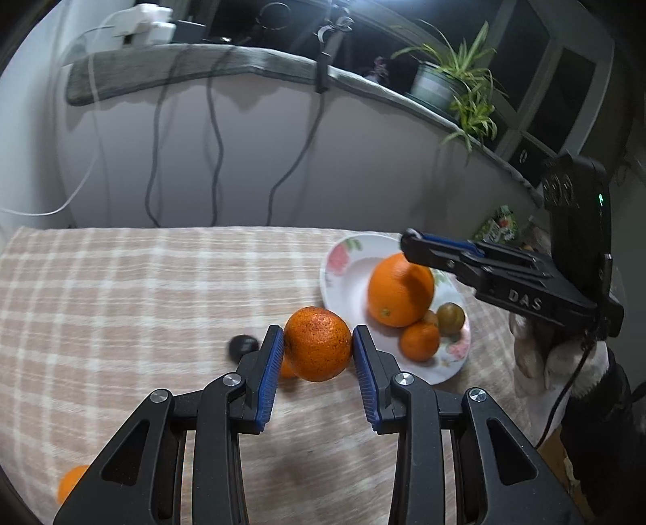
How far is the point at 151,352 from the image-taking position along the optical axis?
5.87 inches

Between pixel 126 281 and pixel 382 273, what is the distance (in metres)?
0.231

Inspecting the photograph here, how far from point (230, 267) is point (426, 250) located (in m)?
0.174

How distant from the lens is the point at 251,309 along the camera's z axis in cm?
20.8

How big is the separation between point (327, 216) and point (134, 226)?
413 millimetres

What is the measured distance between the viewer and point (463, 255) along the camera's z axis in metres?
0.138

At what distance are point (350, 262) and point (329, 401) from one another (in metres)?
0.140

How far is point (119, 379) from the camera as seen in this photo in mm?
124

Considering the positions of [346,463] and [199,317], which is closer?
[346,463]

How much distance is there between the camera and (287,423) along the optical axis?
15.2cm

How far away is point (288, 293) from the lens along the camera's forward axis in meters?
0.232

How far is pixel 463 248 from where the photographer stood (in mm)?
164

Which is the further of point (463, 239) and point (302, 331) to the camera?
point (463, 239)

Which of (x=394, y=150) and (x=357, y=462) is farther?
(x=394, y=150)

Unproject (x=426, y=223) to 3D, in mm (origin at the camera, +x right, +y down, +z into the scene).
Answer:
(311, -129, 656)

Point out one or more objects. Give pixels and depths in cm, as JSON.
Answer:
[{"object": "greenish round fruit", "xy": [451, 318], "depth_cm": 22.1}, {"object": "speckled mandarin", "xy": [318, 343], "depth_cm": 10.8}]

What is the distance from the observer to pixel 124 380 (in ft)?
0.413

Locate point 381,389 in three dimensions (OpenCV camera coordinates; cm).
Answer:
(2.1, 4.0, 7.3)
